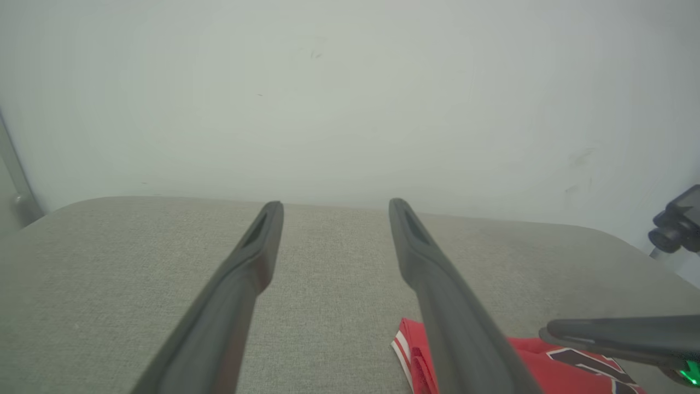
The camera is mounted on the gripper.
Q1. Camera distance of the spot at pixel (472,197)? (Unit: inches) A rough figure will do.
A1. 29in

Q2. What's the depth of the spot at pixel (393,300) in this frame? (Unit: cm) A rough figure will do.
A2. 31cm

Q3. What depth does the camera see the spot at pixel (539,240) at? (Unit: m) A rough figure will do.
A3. 0.49m

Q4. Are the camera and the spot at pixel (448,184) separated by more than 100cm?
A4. no

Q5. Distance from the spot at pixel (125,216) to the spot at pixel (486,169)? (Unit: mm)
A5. 766mm

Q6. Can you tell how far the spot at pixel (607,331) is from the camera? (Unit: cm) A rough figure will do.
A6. 15cm

